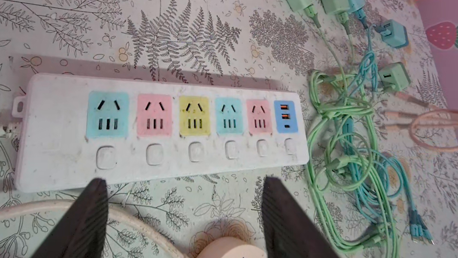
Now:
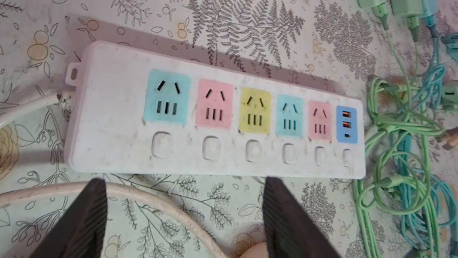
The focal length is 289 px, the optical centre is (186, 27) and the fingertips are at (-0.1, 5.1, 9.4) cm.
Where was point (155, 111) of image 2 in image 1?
[97, 128]
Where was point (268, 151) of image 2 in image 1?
[211, 150]
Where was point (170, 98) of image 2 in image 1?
[110, 115]
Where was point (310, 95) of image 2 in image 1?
[247, 94]
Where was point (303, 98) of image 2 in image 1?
[240, 98]
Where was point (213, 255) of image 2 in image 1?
[172, 256]
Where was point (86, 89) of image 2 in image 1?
[28, 117]
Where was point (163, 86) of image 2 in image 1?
[103, 105]
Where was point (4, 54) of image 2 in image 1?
out of view
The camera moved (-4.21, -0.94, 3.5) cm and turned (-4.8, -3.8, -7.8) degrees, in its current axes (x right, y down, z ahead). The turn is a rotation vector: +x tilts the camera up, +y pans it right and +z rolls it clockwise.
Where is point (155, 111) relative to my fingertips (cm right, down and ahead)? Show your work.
In image 1: (97, 128)
Lens distortion: small
Corrected for the turn = (97, 128) rotated by (4.8, 3.8, 7.8) degrees = (109, 89)
Parallax in x = 109 - 155 = -46 px
Pixels from centre = 109 - 186 = -77 px
Depth = (focal length * move right - pixels from centre * move ahead) / parallax = (289 * (-4.21) - (-77) * 3.5) / (-46) = (-1216.69 - (-269.5)) / (-46) = -947.19 / (-46) = 20.6 cm
Right of the camera ~ -2.2 cm
Down from the camera ~ 5.6 cm
Offset = (right, down, depth) - fingertips = (-2.2, 5.6, 20.6) - (-0.1, 5.1, 9.4) = (-2.1, 0.5, 11.2) cm
Is that point where the fingertips would close? no
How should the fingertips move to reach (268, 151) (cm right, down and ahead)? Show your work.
In image 1: (211, 150)
Lens distortion: small
Corrected for the turn = (211, 150) rotated by (4.8, 3.8, 7.8) degrees = (214, 126)
Parallax in x = 214 - 268 = -54 px
Pixels from centre = 214 - 186 = 28 px
Depth = (focal length * move right - pixels from centre * move ahead) / parallax = (289 * (-4.21) - 28 * 3.5) / (-54) = (-1216.69 - 98) / (-54) = -1314.69 / (-54) = 24.3 cm
Right of the camera ~ 7.0 cm
Down from the camera ~ 9.8 cm
Offset = (right, down, depth) - fingertips = (7.0, 9.8, 24.3) - (-0.1, 5.1, 9.4) = (7.1, 4.7, 14.9) cm
Is that point where the fingertips would close? no
